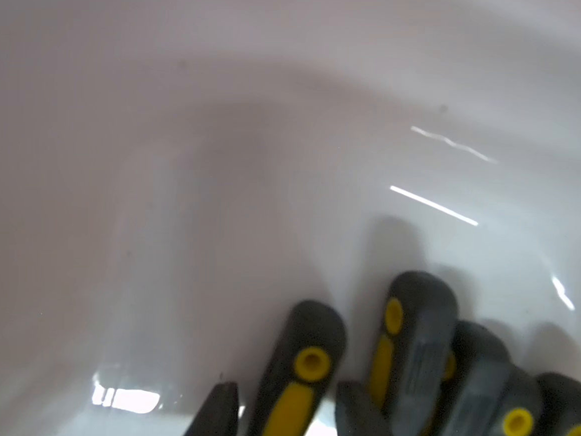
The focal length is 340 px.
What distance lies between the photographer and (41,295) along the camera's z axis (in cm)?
9.0

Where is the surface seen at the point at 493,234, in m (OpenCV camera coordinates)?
(0.056, 0.004, 0.094)

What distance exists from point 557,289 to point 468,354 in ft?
0.120

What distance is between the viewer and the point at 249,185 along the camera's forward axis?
8.8cm

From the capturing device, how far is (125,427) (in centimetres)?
9.8

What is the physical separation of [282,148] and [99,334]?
2.75 inches

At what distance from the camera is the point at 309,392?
8.6cm

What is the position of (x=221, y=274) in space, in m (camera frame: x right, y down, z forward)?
(-0.019, 0.014, 0.093)

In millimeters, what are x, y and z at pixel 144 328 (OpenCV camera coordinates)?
(-41, 29, 94)

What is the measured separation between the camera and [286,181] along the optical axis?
0.291 feet

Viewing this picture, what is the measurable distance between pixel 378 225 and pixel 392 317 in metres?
0.023

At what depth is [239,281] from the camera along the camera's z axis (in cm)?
9.3

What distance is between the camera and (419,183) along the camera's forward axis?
90mm

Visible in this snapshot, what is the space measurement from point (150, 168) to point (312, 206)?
0.142ft

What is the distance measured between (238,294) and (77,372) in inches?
1.97

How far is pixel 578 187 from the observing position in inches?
3.61

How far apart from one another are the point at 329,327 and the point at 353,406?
0.73 inches

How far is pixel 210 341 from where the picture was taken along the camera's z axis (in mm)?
95
